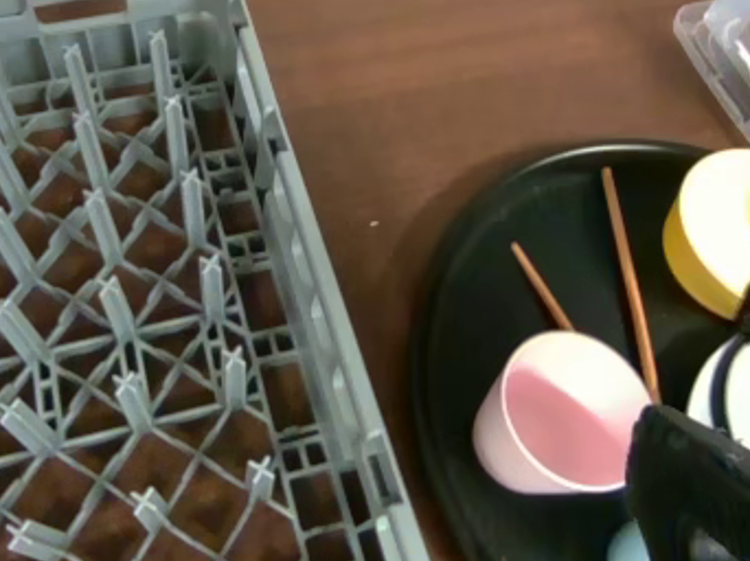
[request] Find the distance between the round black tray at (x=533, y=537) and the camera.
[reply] approx. 393 mm
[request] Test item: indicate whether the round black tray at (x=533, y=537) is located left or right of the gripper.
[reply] right
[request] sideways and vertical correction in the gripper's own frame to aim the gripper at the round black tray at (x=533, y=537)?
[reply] right by 137 mm; down by 271 mm
